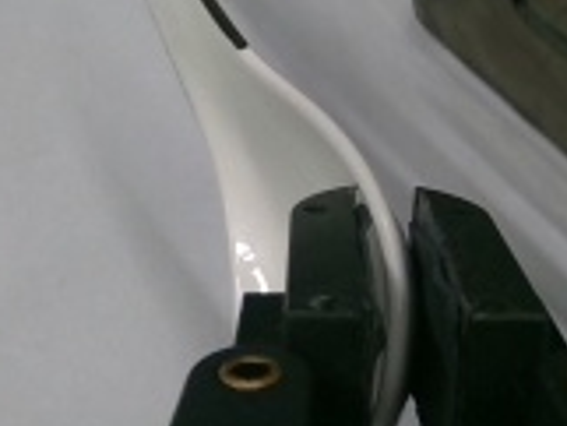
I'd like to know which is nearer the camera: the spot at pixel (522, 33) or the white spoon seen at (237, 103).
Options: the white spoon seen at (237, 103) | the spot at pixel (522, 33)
the white spoon seen at (237, 103)
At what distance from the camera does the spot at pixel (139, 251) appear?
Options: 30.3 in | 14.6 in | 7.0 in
7.0 in
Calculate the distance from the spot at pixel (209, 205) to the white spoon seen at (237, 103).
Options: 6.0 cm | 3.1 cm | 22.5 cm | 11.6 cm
6.0 cm
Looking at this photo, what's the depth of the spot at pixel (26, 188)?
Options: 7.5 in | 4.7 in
7.5 in
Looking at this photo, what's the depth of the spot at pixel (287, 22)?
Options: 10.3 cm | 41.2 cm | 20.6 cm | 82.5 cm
20.6 cm
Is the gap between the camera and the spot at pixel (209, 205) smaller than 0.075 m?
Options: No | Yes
No
